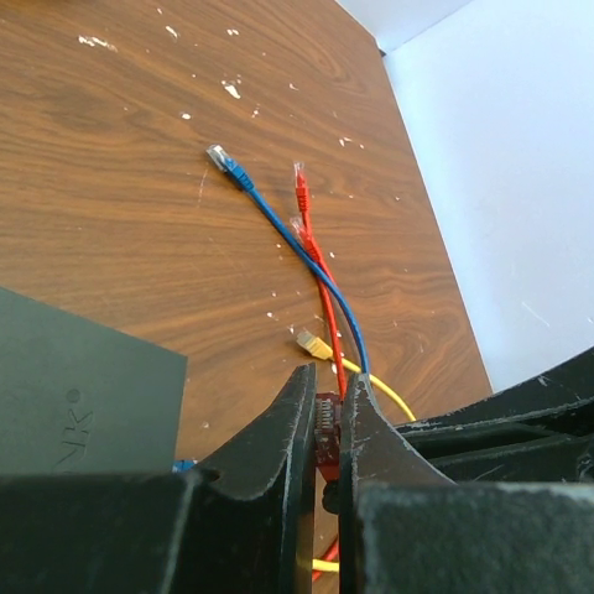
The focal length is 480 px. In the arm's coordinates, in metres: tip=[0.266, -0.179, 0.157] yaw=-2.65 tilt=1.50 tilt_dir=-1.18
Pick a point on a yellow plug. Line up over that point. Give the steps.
Yellow plug: pixel (313, 344)
Going straight down, the gripper lands at: (108, 452)
Offset right in the picture ≈ 0.150 m
Offset up in the picture ≈ 0.130 m
Picture right, in the arm's axes = (cos(yaw), sin(yaw)) = (cos(-2.65), sin(-2.65)) = (-0.882, -0.472)
Picture up, in the arm's axes = (-sin(yaw), cos(yaw)) = (0.472, -0.882)
Move = offset right * picture right + offset up * picture up = 0.150 * (-0.882, -0.472) + 0.130 * (0.472, -0.882) = (-0.071, -0.185) m
Goal = tip + move = (0.266, -0.179) + (-0.071, -0.185) = (0.195, -0.364) m
Distance to move = sqrt((-0.071)^2 + (-0.185)^2) = 0.198 m
Lined up before the move (within 0.02 m)? 0.198 >= 0.02, so no
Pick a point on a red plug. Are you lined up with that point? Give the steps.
Red plug: pixel (324, 433)
Going straight down, the gripper lands at: (108, 452)
Offset right in the picture ≈ -0.016 m (as if seen from straight overhead; perspective puts the point's pixel right of the landing spot)
Offset up in the picture ≈ -0.024 m (as if seen from straight overhead; perspective puts the point's pixel above the landing spot)
Picture right, in the arm's axes = (cos(yaw), sin(yaw)) = (cos(-2.65), sin(-2.65)) = (-0.882, -0.472)
Picture up, in the arm's axes = (-sin(yaw), cos(yaw)) = (0.472, -0.882)
Move = offset right * picture right + offset up * picture up = -0.016 * (-0.882, -0.472) + (-0.024) * (0.472, -0.882) = (0.003, 0.029) m
Goal = tip + move = (0.266, -0.179) + (0.003, 0.029) = (0.269, -0.150) m
Distance to move = sqrt(0.003^2 + 0.029^2) = 0.029 m
Lined up (within 0.02 m)? 0.029 >= 0.02, so no
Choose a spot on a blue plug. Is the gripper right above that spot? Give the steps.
Blue plug: pixel (220, 157)
Going straight down, the gripper lands at: (108, 452)
Offset right in the picture ≈ 0.028 m
Offset up in the picture ≈ 0.234 m
Picture right, in the arm's axes = (cos(yaw), sin(yaw)) = (cos(-2.65), sin(-2.65)) = (-0.882, -0.472)
Picture up, in the arm's axes = (-sin(yaw), cos(yaw)) = (0.472, -0.882)
Move = offset right * picture right + offset up * picture up = 0.028 * (-0.882, -0.472) + 0.234 * (0.472, -0.882) = (0.086, -0.220) m
Goal = tip + move = (0.266, -0.179) + (0.086, -0.220) = (0.352, -0.399) m
Distance to move = sqrt(0.086^2 + (-0.220)^2) = 0.236 m
Lined up (within 0.02 m)? 0.236 >= 0.02, so no
